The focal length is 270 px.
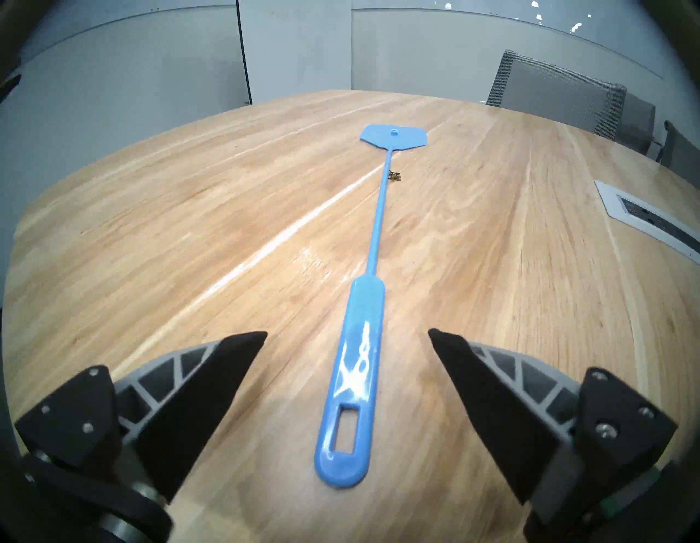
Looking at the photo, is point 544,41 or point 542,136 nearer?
point 542,136

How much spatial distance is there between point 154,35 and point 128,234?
6.289 feet

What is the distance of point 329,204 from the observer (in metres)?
0.26

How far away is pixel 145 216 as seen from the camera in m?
0.24

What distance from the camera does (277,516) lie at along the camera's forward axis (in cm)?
8.4

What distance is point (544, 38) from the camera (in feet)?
5.09

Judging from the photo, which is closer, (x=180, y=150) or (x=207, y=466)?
(x=207, y=466)

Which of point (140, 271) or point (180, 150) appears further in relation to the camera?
point (180, 150)

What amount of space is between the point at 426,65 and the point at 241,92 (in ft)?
5.41

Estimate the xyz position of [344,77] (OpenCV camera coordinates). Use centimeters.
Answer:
(-2.1, -176.8, 235.0)

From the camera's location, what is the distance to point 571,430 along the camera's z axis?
0.05 m

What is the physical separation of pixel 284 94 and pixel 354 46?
3.789 feet

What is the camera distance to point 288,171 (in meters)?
0.32

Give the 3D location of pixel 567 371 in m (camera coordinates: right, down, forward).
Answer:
(0.120, 0.058, 0.125)

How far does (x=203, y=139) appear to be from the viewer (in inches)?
17.24

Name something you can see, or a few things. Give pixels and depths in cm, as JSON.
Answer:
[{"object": "large light-brown wood-plank worktop", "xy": [189, 211], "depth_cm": 24.7}, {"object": "tiny dark legged bug", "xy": [395, 176], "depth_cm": 30.2}, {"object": "blue plastic fly swatter", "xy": [373, 243], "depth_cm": 20.4}]

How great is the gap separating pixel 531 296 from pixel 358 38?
3.15 metres

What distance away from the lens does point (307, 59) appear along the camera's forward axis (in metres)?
1.93
